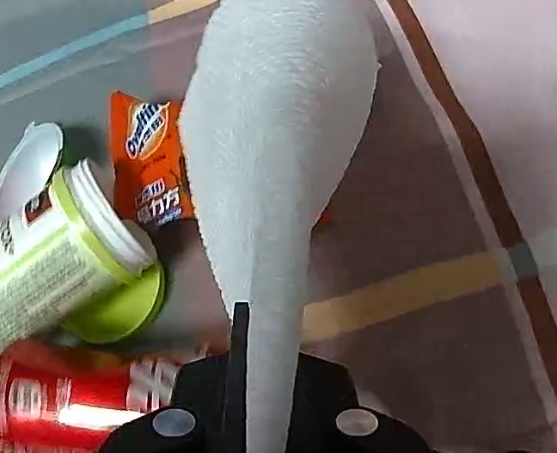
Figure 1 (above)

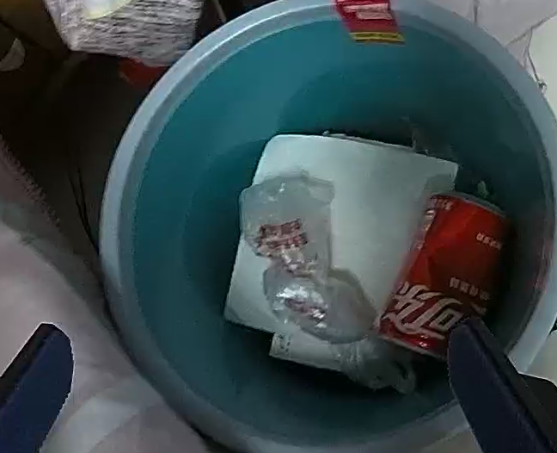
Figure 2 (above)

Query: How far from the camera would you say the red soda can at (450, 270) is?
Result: 29.2 centimeters
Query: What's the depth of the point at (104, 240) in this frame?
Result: 27.3 centimeters
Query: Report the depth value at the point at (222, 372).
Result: 29.0 centimeters
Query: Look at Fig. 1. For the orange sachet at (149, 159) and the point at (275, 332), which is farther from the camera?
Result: the orange sachet at (149, 159)
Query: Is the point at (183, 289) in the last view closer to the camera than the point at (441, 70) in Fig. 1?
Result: no
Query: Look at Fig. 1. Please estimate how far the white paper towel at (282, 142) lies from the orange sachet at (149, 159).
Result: 13.4 centimeters
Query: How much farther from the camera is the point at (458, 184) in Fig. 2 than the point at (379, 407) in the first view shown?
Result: 13.9 centimeters
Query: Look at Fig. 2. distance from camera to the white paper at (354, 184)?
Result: 34.8 centimeters
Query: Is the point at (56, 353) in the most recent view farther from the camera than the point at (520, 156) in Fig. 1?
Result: no
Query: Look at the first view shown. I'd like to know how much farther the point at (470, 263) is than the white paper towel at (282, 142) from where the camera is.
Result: 10.2 centimeters
